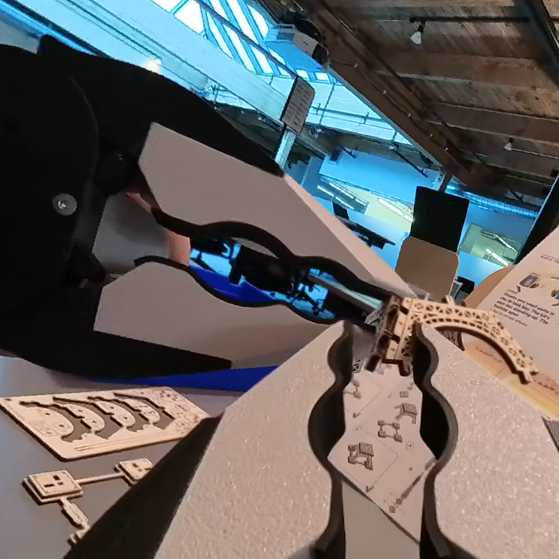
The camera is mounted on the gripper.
The distance from the camera to the surface at (x=292, y=201) comes out to 0.164 metres.
Along the optical axis, the surface at (x=163, y=84) is offset behind the surface at (x=214, y=484) by 0.087 metres.
Measured point to point, the surface at (x=214, y=484) and the surface at (x=7, y=442) are 0.340 metres apart.
The distance from the camera to the surface at (x=505, y=57) is 5.113 metres.
The surface at (x=290, y=549) is at a depth of 0.064 metres.
The estimated depth of the surface at (x=7, y=442) from the camera is 0.360 metres.
In the real scene, the surface at (x=163, y=84) and the surface at (x=290, y=549) are separated by 0.142 metres, point to point.
The range from the camera to the surface at (x=381, y=374) is 0.541 metres.
